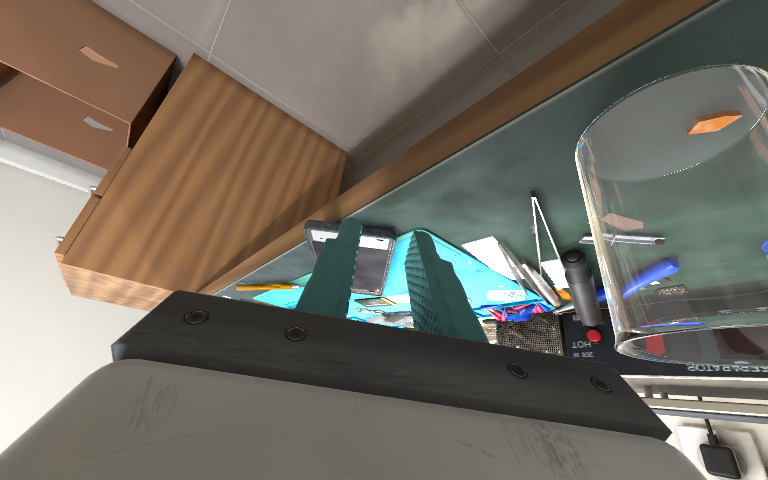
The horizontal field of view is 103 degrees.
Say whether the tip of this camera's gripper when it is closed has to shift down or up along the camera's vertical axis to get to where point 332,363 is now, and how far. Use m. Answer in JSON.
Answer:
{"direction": "down", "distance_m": 0.023}

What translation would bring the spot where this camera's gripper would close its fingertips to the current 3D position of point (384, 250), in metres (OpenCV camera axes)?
(0.000, 0.007, 0.077)

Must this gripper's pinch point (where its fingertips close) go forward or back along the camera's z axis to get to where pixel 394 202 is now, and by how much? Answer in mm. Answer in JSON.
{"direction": "forward", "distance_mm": 29}

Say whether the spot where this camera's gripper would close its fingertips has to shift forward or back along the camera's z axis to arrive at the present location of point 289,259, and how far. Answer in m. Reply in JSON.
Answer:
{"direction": "forward", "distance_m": 0.147}

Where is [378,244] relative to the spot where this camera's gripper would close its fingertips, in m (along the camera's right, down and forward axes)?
(-0.005, 0.002, 0.068)

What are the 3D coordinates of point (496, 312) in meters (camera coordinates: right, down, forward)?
(0.146, 0.094, 0.400)

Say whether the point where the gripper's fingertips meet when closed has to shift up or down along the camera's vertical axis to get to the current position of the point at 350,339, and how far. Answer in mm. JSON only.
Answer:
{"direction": "down", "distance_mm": 20}

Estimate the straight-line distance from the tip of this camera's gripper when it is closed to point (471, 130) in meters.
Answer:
0.079

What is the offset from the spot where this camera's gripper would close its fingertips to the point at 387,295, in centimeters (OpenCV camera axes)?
(0.5, 7.1, 21.8)

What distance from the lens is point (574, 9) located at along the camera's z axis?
2.424 ft

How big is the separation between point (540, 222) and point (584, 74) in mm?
112

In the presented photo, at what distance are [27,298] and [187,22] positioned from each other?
4.651ft

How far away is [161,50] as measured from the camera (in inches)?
36.46

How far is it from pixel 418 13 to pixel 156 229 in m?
0.843

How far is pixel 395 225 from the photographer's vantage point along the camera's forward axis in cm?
24.3

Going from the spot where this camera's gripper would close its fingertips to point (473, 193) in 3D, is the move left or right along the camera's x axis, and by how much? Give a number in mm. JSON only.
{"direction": "right", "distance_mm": 57}

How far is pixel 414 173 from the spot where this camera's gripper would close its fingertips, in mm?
47

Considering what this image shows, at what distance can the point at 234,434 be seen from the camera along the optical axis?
0.144ft

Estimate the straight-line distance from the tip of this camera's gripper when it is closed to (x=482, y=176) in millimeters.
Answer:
70

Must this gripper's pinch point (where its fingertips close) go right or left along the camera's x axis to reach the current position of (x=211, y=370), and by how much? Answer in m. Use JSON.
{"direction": "left", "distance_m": 0.031}
